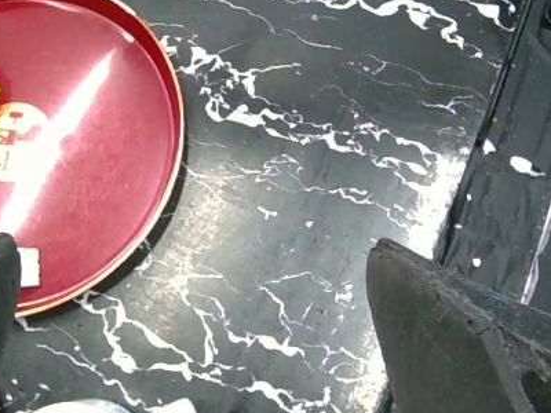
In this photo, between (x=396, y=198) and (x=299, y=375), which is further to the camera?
(x=396, y=198)

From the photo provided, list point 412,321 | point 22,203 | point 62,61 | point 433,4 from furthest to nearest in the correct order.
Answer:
point 433,4 > point 62,61 > point 22,203 > point 412,321

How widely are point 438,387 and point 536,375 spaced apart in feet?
0.11

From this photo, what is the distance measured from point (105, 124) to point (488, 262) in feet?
1.07

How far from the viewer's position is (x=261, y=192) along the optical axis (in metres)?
0.49

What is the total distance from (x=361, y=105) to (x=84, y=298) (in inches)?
10.90

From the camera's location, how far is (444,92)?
20.41 inches

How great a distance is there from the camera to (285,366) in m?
0.46

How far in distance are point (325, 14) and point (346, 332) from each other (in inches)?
10.78

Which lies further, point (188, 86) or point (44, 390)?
point (188, 86)

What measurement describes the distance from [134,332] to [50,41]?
10.49 inches

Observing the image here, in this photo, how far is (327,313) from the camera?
0.47 m

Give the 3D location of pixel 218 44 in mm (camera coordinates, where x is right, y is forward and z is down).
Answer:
(-51, 518, -143)

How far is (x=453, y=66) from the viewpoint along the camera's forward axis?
1.722 ft

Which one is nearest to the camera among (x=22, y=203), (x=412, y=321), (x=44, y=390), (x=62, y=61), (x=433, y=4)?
(x=412, y=321)

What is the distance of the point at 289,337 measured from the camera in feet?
1.51

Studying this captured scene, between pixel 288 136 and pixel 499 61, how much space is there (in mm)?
193

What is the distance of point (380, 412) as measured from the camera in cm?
45.2

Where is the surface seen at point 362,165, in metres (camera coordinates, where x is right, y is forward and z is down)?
(0.069, 0.498, -0.034)

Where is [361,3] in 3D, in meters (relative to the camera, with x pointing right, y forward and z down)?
(0.075, 0.536, -0.181)

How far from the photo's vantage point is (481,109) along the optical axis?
1.694 ft

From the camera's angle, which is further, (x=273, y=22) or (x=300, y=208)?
(x=273, y=22)

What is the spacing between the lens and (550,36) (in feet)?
1.76
